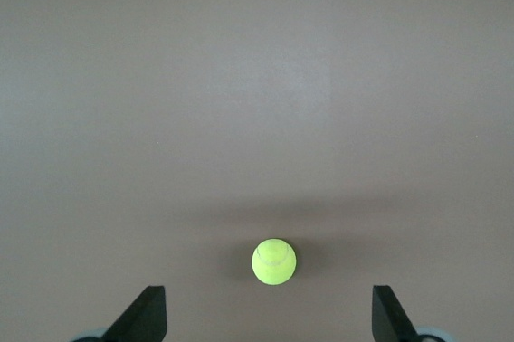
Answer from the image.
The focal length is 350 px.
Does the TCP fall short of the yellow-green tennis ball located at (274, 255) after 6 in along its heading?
yes
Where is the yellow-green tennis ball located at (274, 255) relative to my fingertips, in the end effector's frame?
left: 0.6 in; down: 4.0 in; forward: 12.8 in
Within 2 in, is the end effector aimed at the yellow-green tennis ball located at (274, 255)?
no
